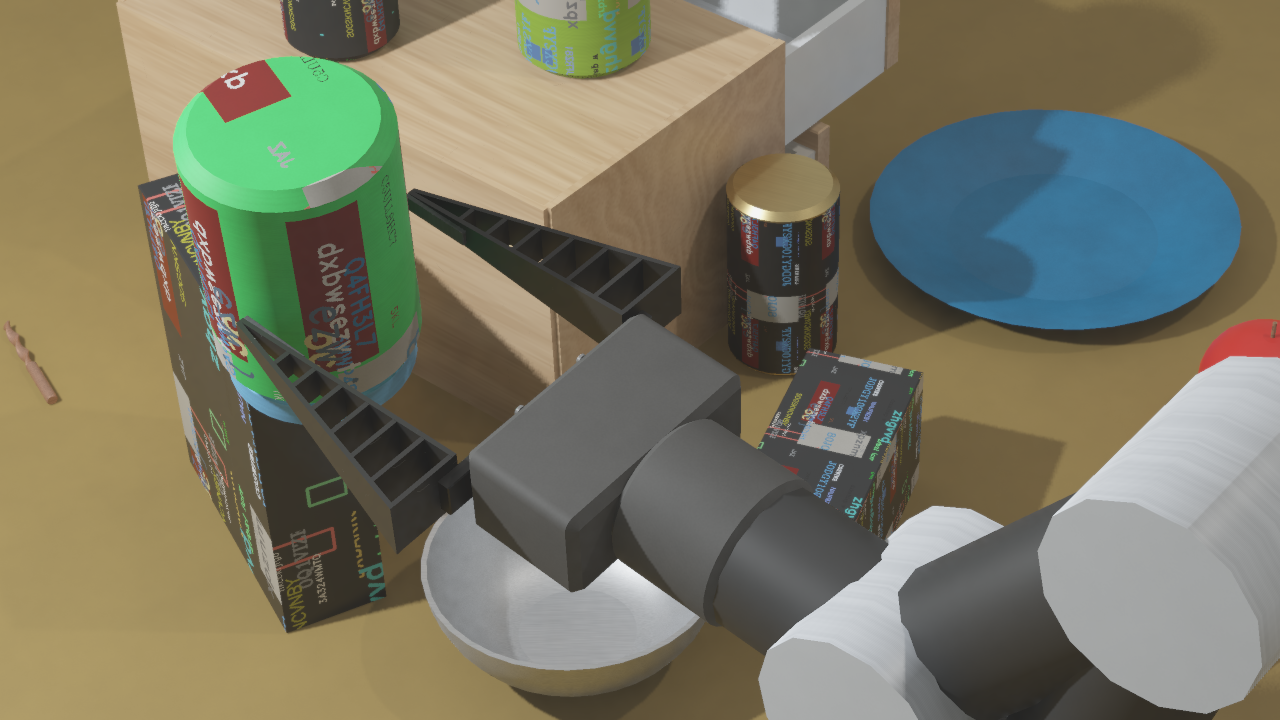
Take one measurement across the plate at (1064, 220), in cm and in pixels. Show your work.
True span ≈ 23.0 cm
Edges: (870, 220), (1239, 220)
Span in pixels = 1239 - 870 = 369 px
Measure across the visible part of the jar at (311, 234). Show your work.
True span ≈ 8.5 cm
Edges: (197, 259), (408, 214)
Span in pixels = sqrt((408 - 197)^2 + (259 - 214)^2) = 216 px
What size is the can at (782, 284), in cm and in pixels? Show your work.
True span ≈ 13.3 cm
Edges: (782, 153), (782, 375)
Span in pixels = 375 - 153 = 222 px
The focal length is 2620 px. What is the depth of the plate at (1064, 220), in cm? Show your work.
Depth = focal length * true span / span in pixels = 2620 * 23.0 / 369 = 163.3 cm
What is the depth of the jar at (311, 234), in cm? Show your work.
Depth = focal length * true span / span in pixels = 2620 * 8.5 / 216 = 103.1 cm
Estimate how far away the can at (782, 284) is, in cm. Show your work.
Depth = focal length * true span / span in pixels = 2620 * 13.3 / 222 = 157.0 cm
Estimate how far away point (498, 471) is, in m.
0.96
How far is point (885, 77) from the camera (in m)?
1.81
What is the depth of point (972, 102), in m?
1.79
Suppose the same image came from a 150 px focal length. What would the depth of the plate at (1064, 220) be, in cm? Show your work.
Depth = focal length * true span / span in pixels = 150 * 23.0 / 369 = 9.3 cm
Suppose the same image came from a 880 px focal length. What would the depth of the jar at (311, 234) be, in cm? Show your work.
Depth = focal length * true span / span in pixels = 880 * 8.5 / 216 = 34.6 cm
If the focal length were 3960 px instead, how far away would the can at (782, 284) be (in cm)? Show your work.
Depth = focal length * true span / span in pixels = 3960 * 13.3 / 222 = 237.2 cm
